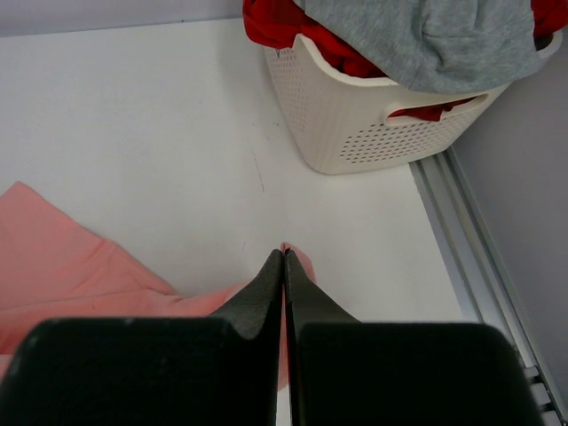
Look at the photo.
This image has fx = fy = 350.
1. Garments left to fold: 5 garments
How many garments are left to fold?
There are 5 garments left to fold.
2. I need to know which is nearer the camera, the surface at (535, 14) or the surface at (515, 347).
The surface at (535, 14).
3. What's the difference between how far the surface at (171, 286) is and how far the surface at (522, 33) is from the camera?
~130 mm.
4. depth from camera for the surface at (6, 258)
~409 mm.
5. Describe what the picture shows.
A black gripper is over a pink cloth on a white surface, with a white basket holding red and grey fabric near the top right.
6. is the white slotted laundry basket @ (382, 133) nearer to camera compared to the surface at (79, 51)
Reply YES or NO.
YES.
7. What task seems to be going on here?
The gripper seems to be handling laundry, perhaps folding it.
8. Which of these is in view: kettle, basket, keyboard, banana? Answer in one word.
Basket
